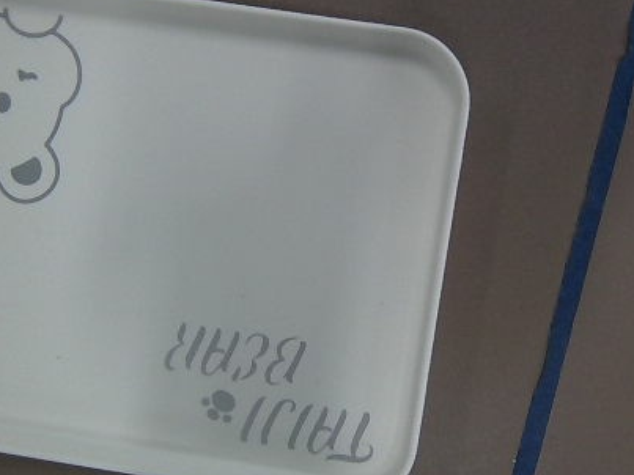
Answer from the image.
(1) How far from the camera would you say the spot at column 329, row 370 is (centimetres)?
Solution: Looks like 34.7 centimetres.
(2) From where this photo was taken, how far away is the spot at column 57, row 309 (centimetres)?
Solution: 36.0 centimetres from the camera.
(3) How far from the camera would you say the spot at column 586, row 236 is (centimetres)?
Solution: I'd estimate 33.1 centimetres.
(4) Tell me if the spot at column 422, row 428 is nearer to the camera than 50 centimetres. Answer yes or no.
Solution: Yes.
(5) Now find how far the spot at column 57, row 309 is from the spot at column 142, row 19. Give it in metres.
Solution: I'd say 0.144 metres.
